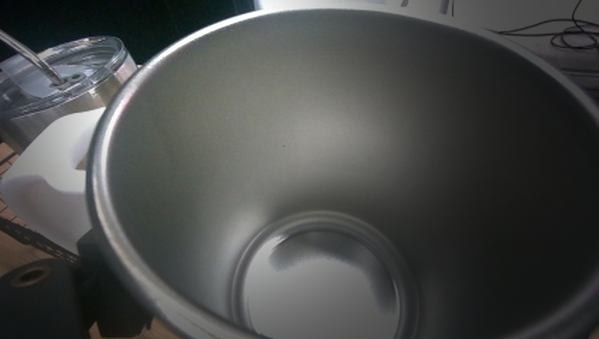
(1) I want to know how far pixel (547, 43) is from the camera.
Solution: 163.5 centimetres.
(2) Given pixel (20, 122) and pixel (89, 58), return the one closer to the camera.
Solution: Pixel (20, 122).
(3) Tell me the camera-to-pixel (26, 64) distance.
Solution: 19.0 centimetres.
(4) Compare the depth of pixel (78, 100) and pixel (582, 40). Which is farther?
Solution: Pixel (582, 40).
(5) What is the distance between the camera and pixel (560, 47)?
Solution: 159.2 centimetres.
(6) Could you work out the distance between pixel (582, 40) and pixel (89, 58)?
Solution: 219.9 centimetres.
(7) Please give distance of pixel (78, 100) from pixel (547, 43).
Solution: 216.3 centimetres.
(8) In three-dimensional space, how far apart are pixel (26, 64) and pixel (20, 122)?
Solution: 5.6 centimetres.
